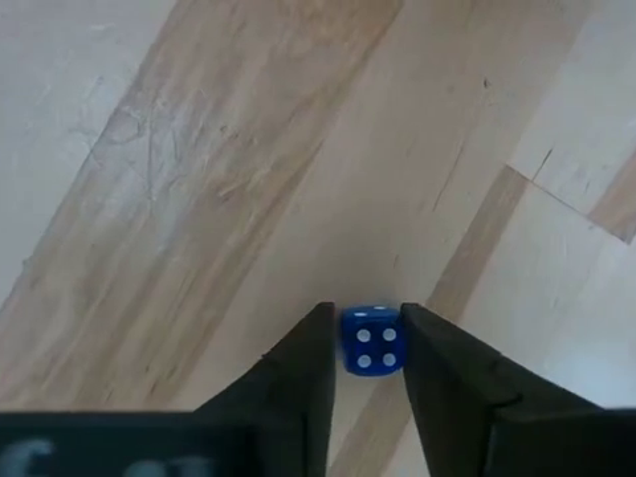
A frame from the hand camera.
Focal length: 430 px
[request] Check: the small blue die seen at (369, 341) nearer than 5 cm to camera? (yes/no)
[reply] no
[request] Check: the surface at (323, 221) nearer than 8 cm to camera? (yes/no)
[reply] no
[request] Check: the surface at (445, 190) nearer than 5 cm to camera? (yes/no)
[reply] no
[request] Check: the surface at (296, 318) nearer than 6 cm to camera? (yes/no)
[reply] no
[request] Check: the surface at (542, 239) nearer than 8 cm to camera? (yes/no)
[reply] no
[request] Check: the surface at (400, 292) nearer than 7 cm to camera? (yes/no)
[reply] no
